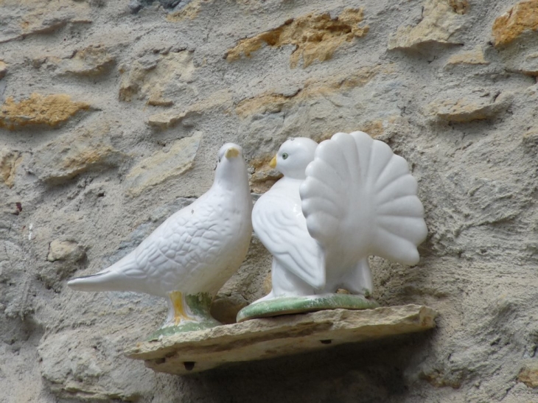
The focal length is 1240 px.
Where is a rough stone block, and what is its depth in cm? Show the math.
Pixel: (278, 338)
Edges: (128, 356), (435, 314)
Apparent span = √((435 − 128)² + (356 − 314)²) = 310 px
True span ≈ 43.3 cm
Distance from the camera = focal length × true span ÷ apparent span = 1240 × 43.3 ÷ 310 = 173.2 cm
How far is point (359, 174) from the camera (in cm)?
177.0
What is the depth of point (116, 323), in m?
1.998
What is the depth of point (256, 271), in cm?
196.4
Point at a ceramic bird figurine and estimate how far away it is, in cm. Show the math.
Pixel: (189, 249)
Edges: (147, 293), (247, 178)
Apparent span = √((247 − 147)² + (293 − 178)²) = 152 px
True span ≈ 22.9 cm
Distance from the camera = focal length × true span ÷ apparent span = 1240 × 22.9 ÷ 152 = 186.8 cm
